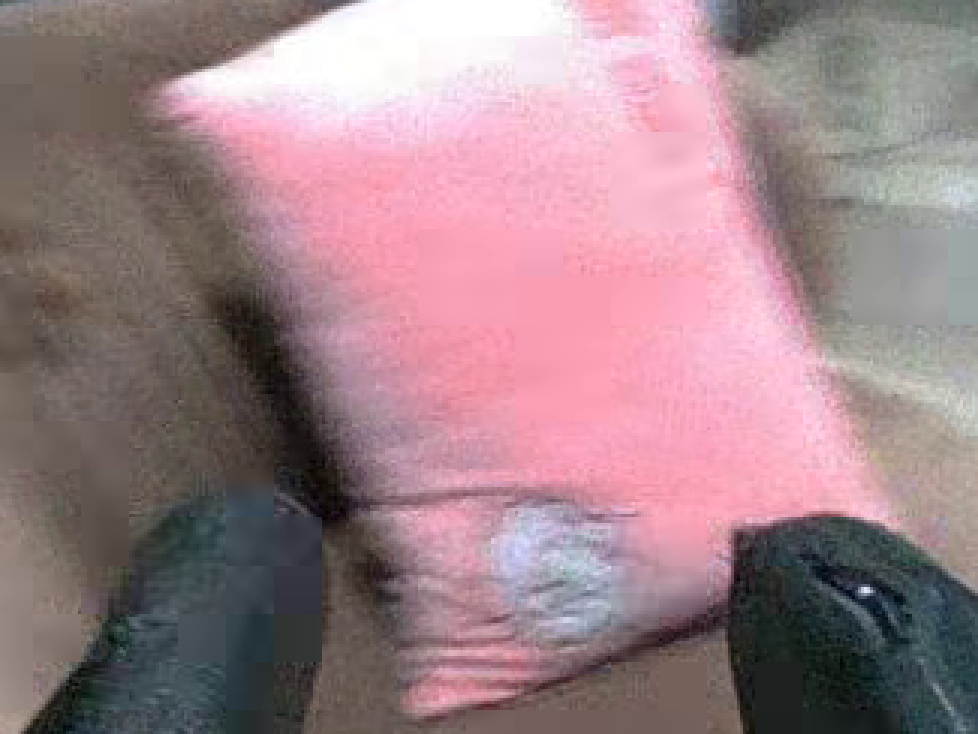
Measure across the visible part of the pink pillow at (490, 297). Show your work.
Actual size ≈ 24.9 cm
Edges: (309, 369), (754, 194)
Size in pixels = sqrt((754 - 309)^2 + (369 - 194)^2) = 478 px
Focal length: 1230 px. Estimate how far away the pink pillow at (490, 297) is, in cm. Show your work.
Depth = focal length * actual size / size in pixels = 1230 * 24.9 / 478 = 64.1 cm
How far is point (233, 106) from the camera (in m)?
0.63
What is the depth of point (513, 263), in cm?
59.5
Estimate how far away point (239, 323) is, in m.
0.80
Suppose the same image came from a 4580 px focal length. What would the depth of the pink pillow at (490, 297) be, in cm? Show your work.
Depth = focal length * actual size / size in pixels = 4580 * 24.9 / 478 = 238.6 cm
